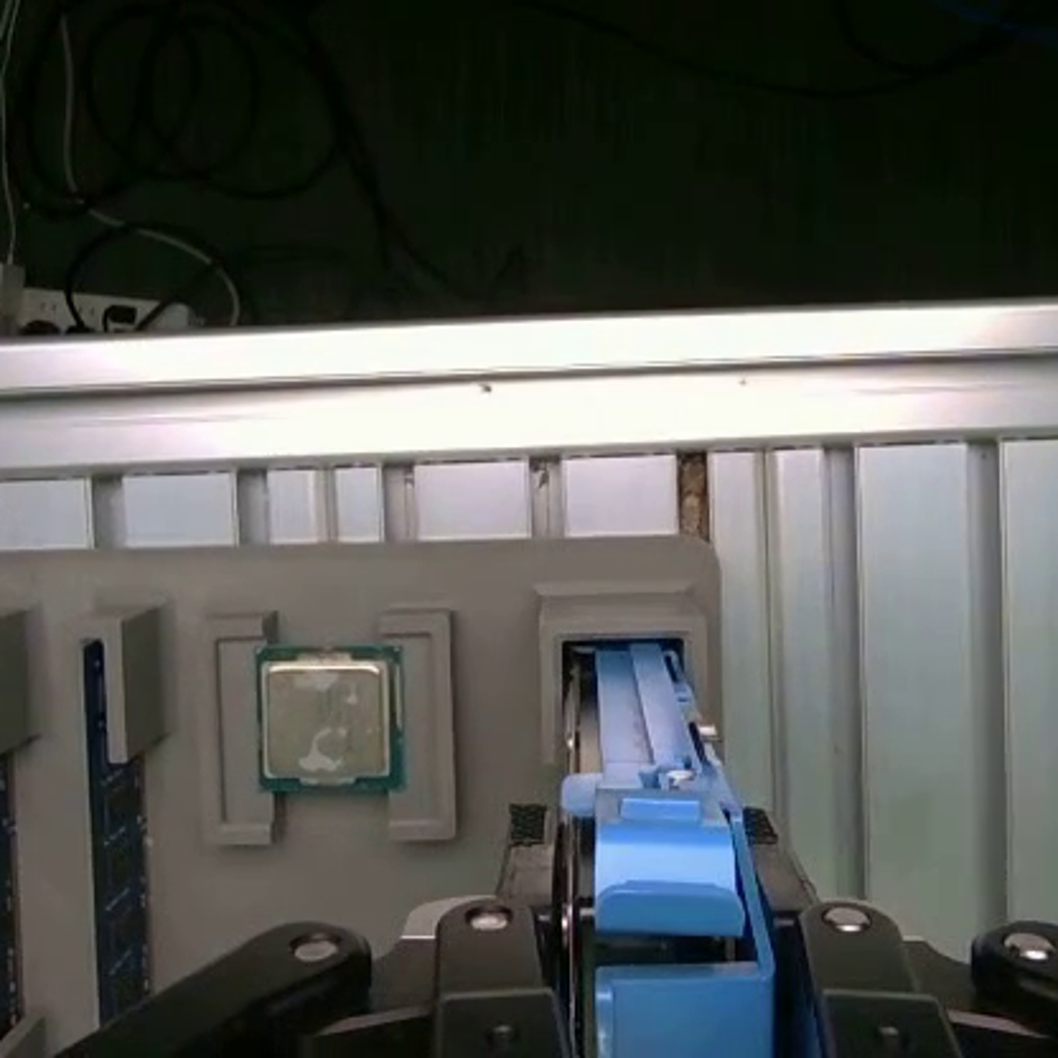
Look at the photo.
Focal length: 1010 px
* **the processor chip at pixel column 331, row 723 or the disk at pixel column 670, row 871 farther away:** The processor chip.
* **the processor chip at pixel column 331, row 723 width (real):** 4 centimeters.
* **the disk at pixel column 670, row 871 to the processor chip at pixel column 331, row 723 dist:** 16 centimeters.
